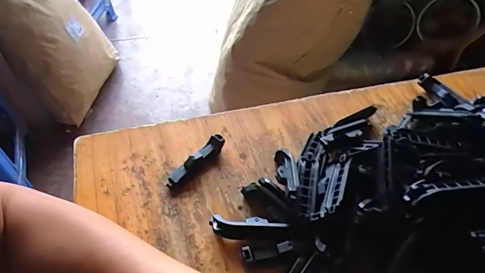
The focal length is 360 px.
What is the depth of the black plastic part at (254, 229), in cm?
32.4
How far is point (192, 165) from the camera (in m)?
0.359
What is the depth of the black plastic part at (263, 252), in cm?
31.0
